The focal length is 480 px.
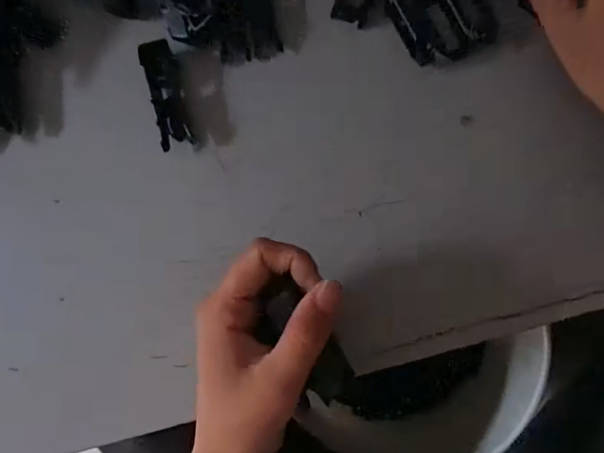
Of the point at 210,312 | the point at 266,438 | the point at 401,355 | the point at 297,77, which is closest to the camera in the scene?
the point at 266,438

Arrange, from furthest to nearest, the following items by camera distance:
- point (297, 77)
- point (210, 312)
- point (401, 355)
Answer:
point (297, 77), point (401, 355), point (210, 312)

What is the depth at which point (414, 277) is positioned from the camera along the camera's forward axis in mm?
294

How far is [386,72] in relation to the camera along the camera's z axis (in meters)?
0.30

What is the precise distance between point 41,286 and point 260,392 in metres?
0.19

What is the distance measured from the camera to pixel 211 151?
311 mm

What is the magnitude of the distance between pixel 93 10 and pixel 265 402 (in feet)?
0.84

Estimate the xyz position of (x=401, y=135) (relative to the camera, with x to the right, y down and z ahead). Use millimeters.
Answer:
(63, -57, 301)

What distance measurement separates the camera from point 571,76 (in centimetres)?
25.5

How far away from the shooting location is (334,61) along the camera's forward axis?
0.31 meters

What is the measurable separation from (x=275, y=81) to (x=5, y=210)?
19.1 centimetres

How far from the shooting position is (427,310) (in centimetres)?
29.0

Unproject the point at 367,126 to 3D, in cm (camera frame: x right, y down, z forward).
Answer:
(4.3, -6.3, 30.5)

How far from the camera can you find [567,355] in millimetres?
395

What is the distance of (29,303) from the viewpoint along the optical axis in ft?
1.06

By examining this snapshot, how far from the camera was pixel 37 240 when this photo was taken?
1.057ft

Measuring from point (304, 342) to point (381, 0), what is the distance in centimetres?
22.1

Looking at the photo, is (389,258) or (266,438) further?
(389,258)

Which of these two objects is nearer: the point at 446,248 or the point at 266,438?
the point at 266,438

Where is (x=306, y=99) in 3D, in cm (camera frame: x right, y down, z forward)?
(0.4, -8.1, 31.1)

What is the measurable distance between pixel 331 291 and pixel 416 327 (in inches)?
3.67

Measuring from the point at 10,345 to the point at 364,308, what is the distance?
23.0cm

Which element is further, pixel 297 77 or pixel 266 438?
pixel 297 77
